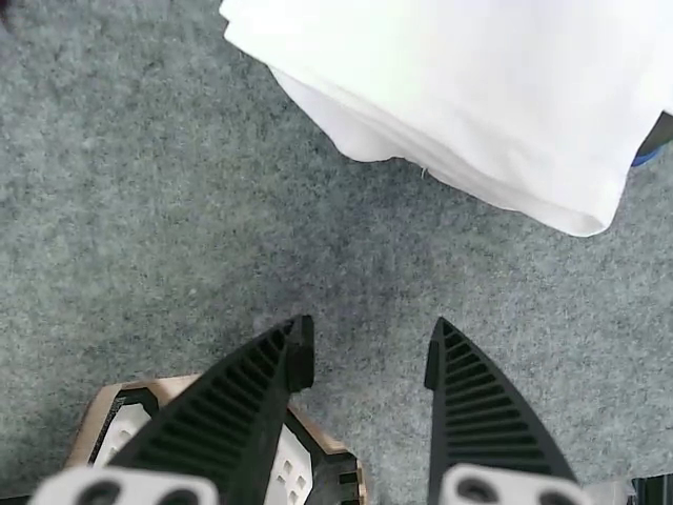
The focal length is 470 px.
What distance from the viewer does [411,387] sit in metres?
0.246

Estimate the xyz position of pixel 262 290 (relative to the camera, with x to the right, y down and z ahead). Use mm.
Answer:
(-40, 18, 225)

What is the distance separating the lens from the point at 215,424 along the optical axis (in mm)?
89

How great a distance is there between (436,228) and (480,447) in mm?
152

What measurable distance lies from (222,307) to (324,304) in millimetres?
48

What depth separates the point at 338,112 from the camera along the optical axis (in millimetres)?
154

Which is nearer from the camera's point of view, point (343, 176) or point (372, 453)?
point (343, 176)

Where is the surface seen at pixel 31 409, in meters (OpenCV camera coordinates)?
(-0.151, 0.075, 0.226)

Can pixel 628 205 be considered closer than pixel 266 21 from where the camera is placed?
No

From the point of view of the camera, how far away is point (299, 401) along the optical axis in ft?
0.787

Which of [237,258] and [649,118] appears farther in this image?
[237,258]

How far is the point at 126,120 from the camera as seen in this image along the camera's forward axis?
20.3 centimetres

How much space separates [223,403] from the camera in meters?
0.094

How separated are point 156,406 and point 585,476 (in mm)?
238

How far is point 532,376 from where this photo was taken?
252 millimetres

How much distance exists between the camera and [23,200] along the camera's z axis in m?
0.205

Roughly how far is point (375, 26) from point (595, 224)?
0.090 m

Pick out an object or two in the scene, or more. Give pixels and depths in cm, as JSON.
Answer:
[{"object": "white shirt", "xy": [463, 84], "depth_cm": 14.8}]
